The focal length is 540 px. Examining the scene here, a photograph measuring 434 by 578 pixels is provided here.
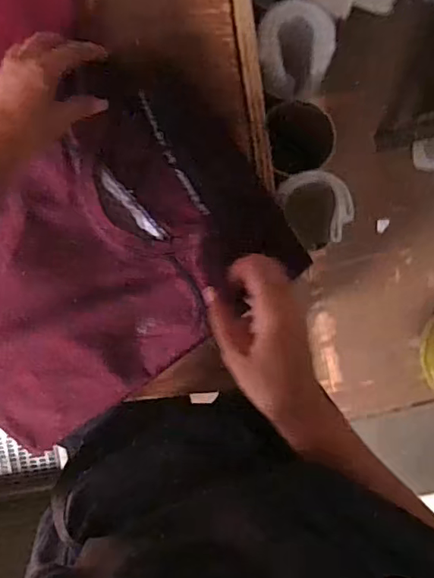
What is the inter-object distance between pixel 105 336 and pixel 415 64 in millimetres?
1114

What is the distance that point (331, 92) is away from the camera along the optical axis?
1.270m

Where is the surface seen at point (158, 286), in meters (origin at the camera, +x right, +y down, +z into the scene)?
(-0.054, -0.003, 0.493)

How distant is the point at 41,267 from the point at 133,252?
0.086 m

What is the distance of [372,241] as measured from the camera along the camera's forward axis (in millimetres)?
1294

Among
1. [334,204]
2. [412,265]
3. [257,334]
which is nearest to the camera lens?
[257,334]

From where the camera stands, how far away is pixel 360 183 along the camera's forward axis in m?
1.277

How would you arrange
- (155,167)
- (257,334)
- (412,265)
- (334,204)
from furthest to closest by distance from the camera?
(412,265)
(334,204)
(155,167)
(257,334)

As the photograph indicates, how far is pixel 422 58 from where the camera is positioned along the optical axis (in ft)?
4.171

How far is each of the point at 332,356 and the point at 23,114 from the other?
1067mm

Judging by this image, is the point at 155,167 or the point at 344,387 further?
the point at 344,387

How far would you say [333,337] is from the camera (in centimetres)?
131.6

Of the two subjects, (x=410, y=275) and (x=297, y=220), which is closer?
(x=297, y=220)

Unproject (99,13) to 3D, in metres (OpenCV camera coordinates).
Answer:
(-0.111, -0.258, 0.494)

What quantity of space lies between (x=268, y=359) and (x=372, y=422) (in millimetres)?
1026

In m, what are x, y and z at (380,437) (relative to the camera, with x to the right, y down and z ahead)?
(0.386, 0.351, 1.332)

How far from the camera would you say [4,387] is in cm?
49.1

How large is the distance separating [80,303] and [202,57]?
25.2 centimetres

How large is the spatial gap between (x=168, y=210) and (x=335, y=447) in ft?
0.789

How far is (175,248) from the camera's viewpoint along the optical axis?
48.7 cm

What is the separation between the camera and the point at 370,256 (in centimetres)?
129.5

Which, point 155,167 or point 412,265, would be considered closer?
point 155,167

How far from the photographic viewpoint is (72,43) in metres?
0.420
